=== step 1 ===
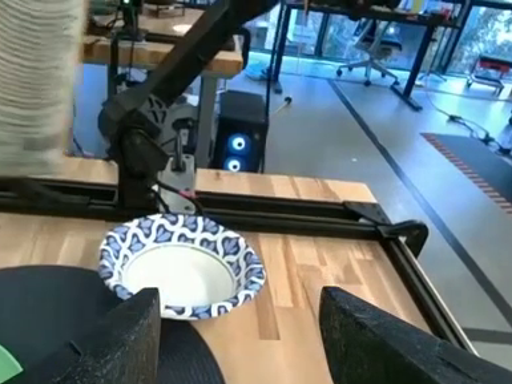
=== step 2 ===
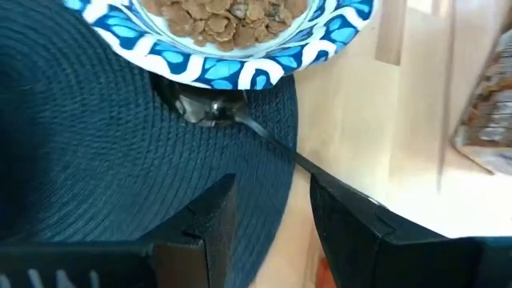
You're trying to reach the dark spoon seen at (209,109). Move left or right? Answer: left
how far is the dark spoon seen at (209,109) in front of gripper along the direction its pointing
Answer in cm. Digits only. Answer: 7.0
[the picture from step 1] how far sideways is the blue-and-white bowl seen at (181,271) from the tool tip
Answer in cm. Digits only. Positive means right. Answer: -4.3
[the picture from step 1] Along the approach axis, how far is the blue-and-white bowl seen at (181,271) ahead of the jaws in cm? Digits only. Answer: 39.0
